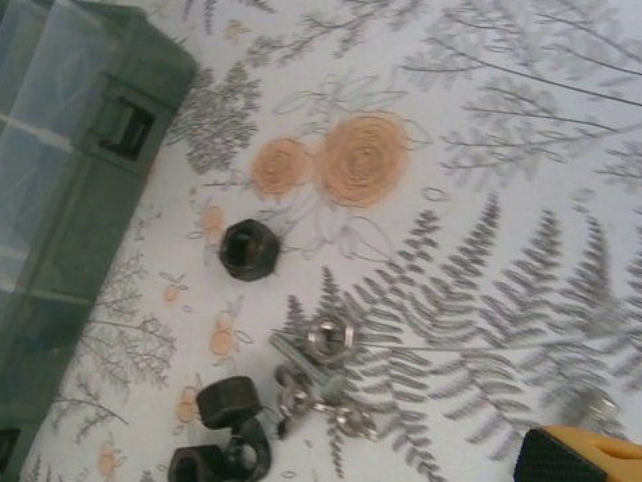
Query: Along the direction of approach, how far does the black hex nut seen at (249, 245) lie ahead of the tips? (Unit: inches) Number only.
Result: 5.4
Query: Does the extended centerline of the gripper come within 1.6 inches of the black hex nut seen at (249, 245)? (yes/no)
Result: yes
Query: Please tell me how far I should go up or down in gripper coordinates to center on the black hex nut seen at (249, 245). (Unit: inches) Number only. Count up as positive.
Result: -0.9
